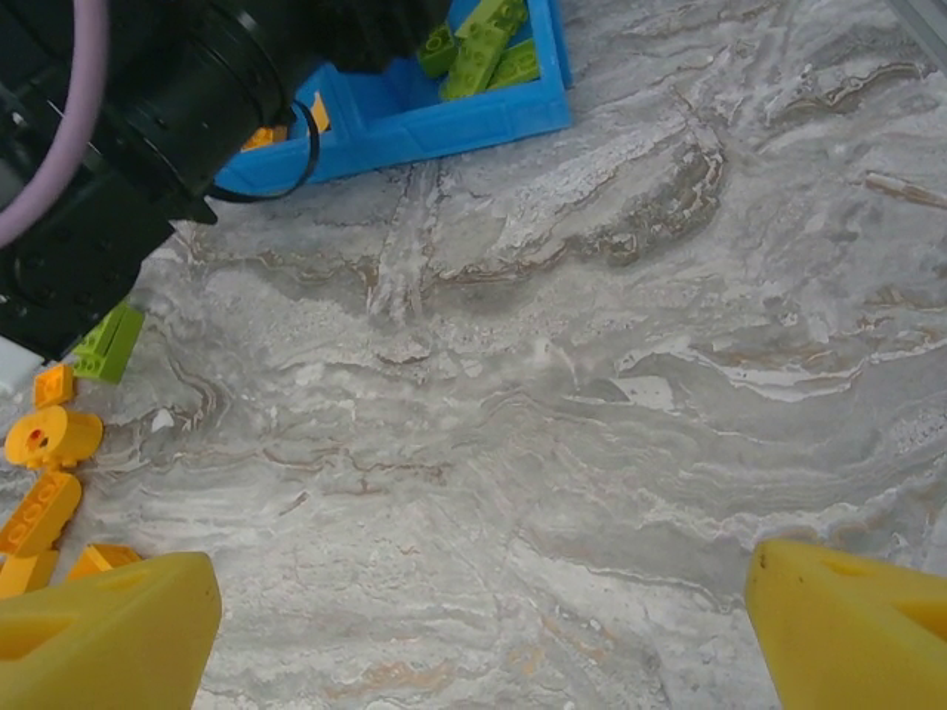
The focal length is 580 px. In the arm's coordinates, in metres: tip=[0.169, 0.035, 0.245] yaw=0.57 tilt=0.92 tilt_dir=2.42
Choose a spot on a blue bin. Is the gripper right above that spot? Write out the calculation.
Blue bin: pixel (389, 119)
Going straight down, the gripper lands at: (636, 600)
Gap right in the image ≈ -0.124 m
Gap up in the image ≈ 0.314 m
Image right, in the arm's axes = (cos(yaw), sin(yaw)) = (cos(0.57), sin(0.57)) = (0.842, 0.540)
Image up, in the arm's axes = (-sin(yaw), cos(yaw)) = (-0.540, 0.842)
Move = gap right · image right + gap up · image up = -0.124 · (0.842, 0.540) + 0.314 · (-0.540, 0.842) = (-0.274, 0.197) m
Goal = tip + move = (0.169, 0.035) + (-0.274, 0.197) = (-0.105, 0.232) m
Distance to move = √((-0.274)² + 0.197²) = 0.337 m
Lined up (within 0.02 m)? 0.337 ≥ 0.02, so no
